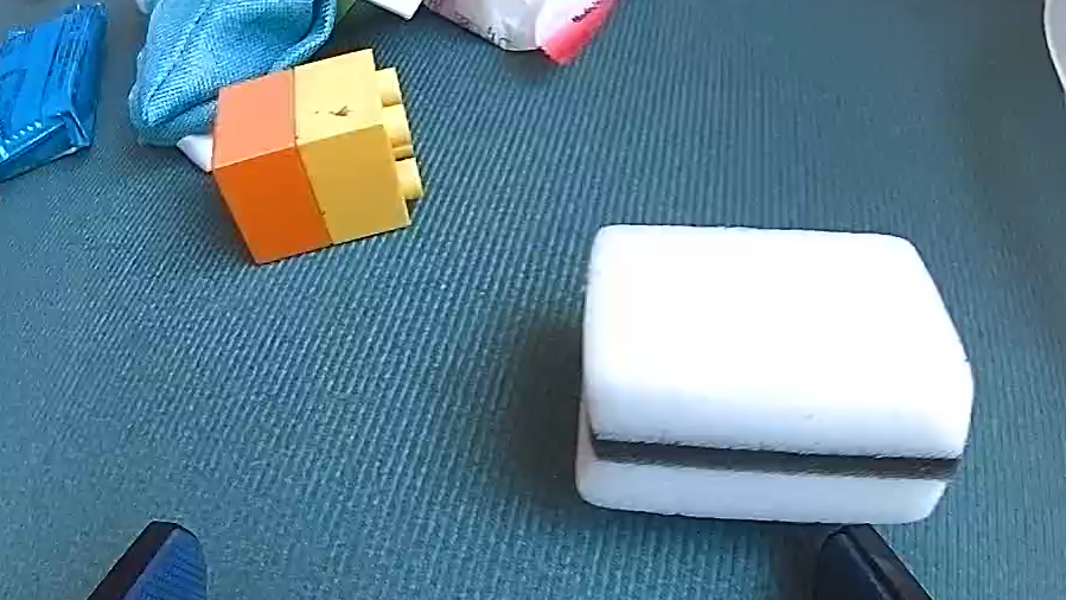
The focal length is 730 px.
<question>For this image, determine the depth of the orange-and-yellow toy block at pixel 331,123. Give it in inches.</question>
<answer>5.7in</answer>
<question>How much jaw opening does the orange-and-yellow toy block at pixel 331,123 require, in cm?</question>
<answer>4.3cm</answer>
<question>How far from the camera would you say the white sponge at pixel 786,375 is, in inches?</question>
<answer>3.7in</answer>
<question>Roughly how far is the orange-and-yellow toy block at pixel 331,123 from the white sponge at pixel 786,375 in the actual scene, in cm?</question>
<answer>10.3cm</answer>
